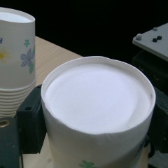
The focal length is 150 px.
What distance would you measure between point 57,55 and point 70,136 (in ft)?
1.606

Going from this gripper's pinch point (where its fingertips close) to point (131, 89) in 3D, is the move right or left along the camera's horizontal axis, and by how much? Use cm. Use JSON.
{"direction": "right", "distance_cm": 1.9}

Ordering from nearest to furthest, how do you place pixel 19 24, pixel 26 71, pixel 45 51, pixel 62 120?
pixel 62 120 → pixel 19 24 → pixel 26 71 → pixel 45 51

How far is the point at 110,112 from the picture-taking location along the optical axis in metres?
0.072

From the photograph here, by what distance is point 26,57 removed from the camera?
17.4cm

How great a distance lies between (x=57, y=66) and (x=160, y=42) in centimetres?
34.7

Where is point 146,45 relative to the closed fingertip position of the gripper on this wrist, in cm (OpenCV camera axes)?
(6.1, -4.8, 5.2)

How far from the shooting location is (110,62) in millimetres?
96

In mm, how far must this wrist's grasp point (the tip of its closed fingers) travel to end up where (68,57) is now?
446

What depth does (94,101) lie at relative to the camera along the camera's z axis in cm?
7.6

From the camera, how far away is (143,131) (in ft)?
0.232

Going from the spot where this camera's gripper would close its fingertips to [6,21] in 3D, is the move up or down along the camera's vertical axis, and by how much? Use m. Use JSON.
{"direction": "up", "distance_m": 0.068}

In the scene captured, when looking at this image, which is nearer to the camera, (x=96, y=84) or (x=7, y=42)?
(x=96, y=84)

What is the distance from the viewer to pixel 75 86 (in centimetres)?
8.4

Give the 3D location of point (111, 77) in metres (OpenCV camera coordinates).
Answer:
(0.016, -0.004, 0.088)

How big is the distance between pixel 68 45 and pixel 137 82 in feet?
2.787

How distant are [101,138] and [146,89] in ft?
0.122

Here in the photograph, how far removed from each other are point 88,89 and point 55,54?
479 mm

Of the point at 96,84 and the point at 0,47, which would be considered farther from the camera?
the point at 0,47

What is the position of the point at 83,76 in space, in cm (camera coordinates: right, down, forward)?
(-0.1, -0.4, 9.0)

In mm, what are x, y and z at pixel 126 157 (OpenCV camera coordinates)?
(20, 34, 71)

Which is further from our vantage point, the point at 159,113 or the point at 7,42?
the point at 7,42

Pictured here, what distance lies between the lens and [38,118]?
0.075 meters

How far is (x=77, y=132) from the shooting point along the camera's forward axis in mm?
62

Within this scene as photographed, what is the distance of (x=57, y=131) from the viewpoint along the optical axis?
0.069 meters

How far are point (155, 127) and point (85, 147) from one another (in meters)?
0.042

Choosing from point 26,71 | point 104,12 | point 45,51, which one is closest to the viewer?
point 26,71
